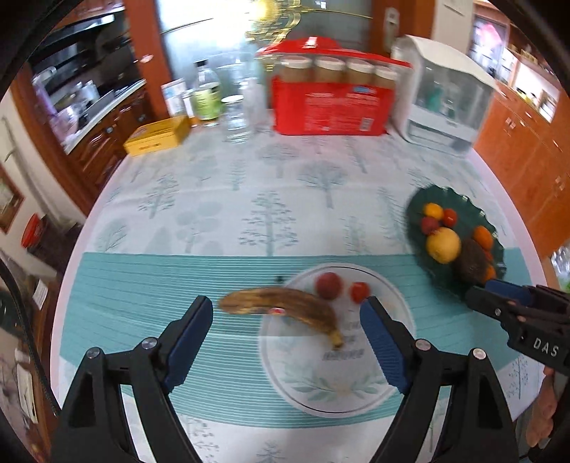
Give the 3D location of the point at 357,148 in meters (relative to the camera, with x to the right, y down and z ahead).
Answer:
(0.167, -0.210, 0.447)

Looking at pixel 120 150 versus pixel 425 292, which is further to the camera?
pixel 120 150

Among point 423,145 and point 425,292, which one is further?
point 423,145

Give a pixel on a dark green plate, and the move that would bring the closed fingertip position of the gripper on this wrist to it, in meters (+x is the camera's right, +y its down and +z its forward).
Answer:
[416,210], offset (0.227, -0.088, 0.191)

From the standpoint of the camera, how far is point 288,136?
0.475 meters

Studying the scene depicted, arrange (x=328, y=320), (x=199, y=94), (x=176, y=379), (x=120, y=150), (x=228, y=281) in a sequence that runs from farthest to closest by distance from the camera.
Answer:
(x=120, y=150) > (x=199, y=94) > (x=228, y=281) > (x=328, y=320) > (x=176, y=379)

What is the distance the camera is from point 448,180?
15.59 inches

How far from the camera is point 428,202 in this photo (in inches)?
13.24

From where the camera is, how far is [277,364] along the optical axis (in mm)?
229

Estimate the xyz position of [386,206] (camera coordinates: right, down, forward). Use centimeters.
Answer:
(18.0, -6.1, 35.3)

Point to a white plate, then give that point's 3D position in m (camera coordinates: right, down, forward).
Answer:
(338, 388), at (0.064, 0.172, 0.209)

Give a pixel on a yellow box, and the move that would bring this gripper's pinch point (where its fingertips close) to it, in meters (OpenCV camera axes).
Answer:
(156, 137), offset (-0.329, -0.305, 0.322)

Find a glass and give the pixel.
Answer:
(235, 121)

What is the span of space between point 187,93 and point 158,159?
20.6cm

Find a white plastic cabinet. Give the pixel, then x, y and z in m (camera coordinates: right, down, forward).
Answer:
(445, 107), at (0.404, -0.335, 0.356)

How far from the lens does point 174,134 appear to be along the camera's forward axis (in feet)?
1.501

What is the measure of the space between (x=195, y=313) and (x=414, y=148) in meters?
0.596

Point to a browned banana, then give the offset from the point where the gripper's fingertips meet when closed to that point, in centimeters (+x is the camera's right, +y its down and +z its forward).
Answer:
[285,306], offset (0.2, 3.8, 10.7)

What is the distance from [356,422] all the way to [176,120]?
0.733 meters

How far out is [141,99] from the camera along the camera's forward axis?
4.143 ft

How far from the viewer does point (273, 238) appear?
12.72 inches

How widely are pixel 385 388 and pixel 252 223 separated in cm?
30.3

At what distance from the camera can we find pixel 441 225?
31.0cm
